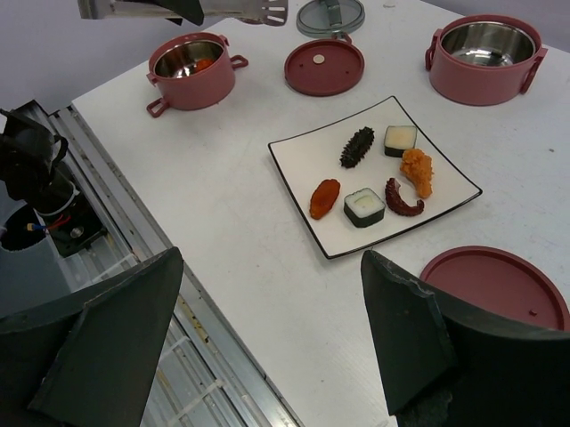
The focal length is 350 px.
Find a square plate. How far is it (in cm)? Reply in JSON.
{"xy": [307, 157], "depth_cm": 51.4}
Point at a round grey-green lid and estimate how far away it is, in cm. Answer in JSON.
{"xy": [321, 18], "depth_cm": 72.1}
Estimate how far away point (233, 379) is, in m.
0.377
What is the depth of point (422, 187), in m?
0.441
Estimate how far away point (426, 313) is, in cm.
8.3
